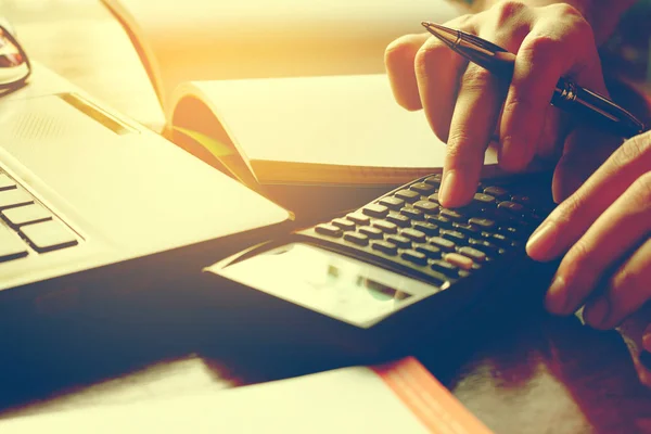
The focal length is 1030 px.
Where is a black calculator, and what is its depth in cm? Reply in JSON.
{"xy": [390, 266], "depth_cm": 35.2}
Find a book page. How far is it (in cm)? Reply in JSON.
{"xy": [324, 124], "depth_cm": 47.6}
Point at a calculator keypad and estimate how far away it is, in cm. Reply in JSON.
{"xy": [438, 229], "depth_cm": 37.5}
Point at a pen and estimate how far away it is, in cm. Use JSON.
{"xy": [562, 89], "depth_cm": 43.7}
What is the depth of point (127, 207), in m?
0.357
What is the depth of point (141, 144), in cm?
41.6
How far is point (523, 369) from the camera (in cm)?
32.6
